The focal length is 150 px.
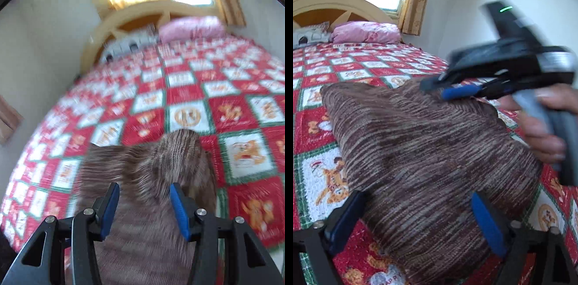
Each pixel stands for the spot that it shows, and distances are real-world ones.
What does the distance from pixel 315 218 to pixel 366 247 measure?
50 mm

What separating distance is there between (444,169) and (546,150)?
10.0 centimetres

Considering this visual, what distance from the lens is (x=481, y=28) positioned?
137.8cm

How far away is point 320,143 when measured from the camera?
0.471 ft

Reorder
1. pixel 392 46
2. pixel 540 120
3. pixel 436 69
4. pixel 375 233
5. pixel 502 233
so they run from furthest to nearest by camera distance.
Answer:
pixel 392 46 > pixel 436 69 > pixel 540 120 > pixel 375 233 > pixel 502 233

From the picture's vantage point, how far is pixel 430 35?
66.92 inches

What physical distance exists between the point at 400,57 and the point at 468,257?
28.04 inches

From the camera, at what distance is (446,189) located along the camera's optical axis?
0.111 metres

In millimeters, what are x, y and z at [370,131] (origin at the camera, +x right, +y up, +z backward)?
(-53, 10, -119)

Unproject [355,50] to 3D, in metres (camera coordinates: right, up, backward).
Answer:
(-0.380, 0.471, -0.589)

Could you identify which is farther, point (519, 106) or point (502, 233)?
point (519, 106)

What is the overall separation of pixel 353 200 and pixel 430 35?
7.185 feet

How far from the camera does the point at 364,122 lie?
0.403 feet

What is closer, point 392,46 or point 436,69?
point 436,69

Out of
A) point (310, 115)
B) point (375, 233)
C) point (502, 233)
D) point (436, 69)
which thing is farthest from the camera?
point (436, 69)

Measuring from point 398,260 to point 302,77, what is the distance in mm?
435

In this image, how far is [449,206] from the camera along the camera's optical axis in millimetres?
101

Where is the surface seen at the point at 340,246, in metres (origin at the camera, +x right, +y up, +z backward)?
(-0.047, -0.053, -0.054)

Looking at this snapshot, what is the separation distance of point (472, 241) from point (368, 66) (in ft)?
1.637

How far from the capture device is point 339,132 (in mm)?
131

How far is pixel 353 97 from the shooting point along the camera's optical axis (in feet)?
0.498

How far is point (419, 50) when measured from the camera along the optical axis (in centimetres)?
100.4
